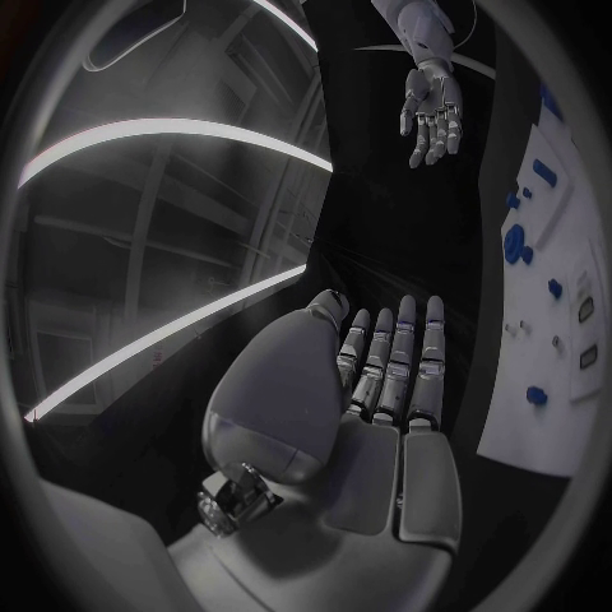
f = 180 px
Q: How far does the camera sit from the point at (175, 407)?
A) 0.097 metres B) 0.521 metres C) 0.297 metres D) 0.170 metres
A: B
